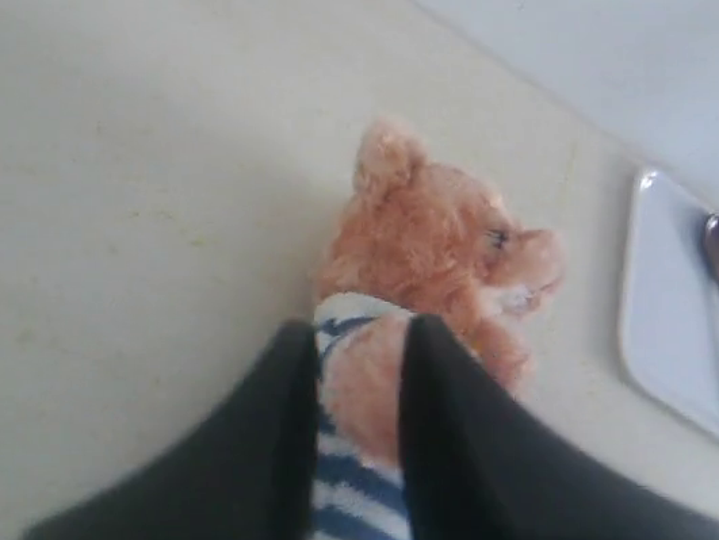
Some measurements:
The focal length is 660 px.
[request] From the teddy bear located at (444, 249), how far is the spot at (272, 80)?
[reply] 17.5 centimetres
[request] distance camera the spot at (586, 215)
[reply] 52.4 centimetres
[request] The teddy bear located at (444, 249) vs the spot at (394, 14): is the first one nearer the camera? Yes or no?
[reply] yes
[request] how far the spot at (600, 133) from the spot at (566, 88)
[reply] 5.9 centimetres
